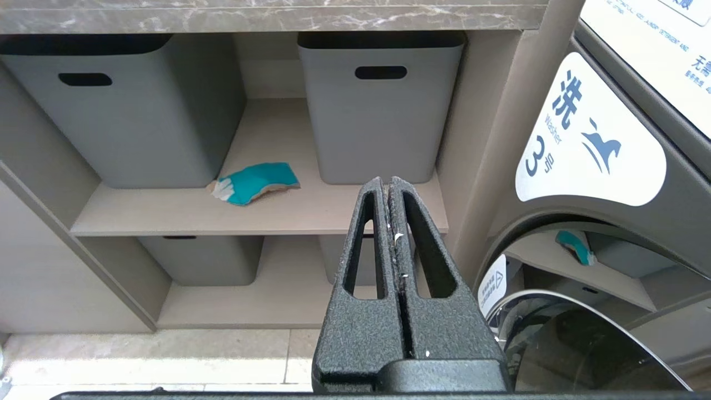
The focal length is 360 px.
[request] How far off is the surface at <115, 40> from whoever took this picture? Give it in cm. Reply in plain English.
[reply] The range from the camera to the surface at <115, 40> is 64.6 centimeters.
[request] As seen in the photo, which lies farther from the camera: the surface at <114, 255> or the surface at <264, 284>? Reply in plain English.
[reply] Measured from the camera, the farther of the surface at <114, 255> and the surface at <264, 284> is the surface at <264, 284>.
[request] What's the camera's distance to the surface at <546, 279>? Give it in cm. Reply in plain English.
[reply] The surface at <546, 279> has a depth from the camera of 33.6 centimeters.
